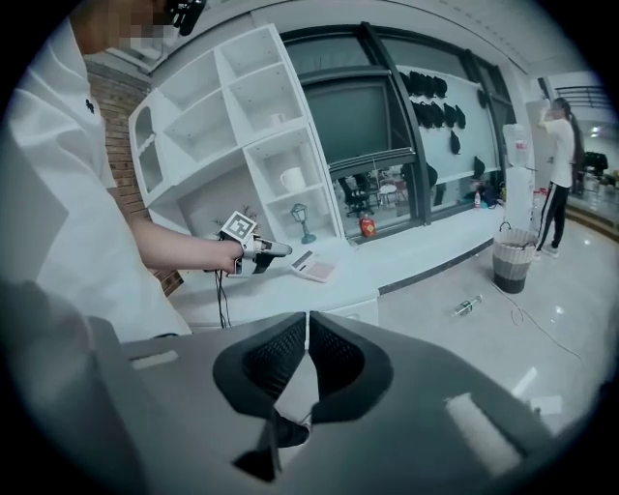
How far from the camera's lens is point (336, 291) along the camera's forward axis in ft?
1.203

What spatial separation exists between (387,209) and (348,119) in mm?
962

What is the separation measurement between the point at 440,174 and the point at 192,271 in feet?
7.801

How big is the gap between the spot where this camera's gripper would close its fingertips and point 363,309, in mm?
284

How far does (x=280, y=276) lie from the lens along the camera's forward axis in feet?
1.693

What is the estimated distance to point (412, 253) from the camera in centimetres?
105.6

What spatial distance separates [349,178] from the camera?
126.8 centimetres

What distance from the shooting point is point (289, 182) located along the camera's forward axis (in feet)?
1.947

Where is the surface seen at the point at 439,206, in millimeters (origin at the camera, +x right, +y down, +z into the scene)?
(1511, -431, 1361)

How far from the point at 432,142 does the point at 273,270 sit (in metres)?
1.865

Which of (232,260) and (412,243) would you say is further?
(412,243)

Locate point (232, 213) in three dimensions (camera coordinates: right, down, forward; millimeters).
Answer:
(-491, -189, 849)

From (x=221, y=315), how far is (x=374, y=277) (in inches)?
42.77

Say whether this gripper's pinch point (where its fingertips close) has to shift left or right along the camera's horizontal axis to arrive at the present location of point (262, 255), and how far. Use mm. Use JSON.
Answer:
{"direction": "left", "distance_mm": 129}

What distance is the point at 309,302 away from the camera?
1.181ft

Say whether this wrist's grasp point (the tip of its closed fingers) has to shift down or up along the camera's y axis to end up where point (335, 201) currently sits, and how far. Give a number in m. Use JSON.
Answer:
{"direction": "up", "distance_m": 0.229}

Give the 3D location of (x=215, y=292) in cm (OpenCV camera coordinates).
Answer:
(-40.5, 21.0, 54.1)

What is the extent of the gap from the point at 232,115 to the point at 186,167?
1.417 ft

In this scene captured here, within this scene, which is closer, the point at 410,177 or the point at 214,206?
the point at 214,206

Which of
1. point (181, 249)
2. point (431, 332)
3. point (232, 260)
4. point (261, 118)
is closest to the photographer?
point (181, 249)

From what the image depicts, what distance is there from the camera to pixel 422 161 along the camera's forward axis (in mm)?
1032

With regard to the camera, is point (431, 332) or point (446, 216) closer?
point (431, 332)

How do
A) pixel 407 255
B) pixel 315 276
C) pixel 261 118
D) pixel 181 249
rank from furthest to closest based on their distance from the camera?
1. pixel 407 255
2. pixel 261 118
3. pixel 315 276
4. pixel 181 249

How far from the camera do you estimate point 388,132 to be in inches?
45.61

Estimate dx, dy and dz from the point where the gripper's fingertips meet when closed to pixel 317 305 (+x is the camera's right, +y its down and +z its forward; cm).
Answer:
(2.4, 10.1, 23.4)

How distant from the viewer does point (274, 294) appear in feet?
1.417

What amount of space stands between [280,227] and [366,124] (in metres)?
1.291
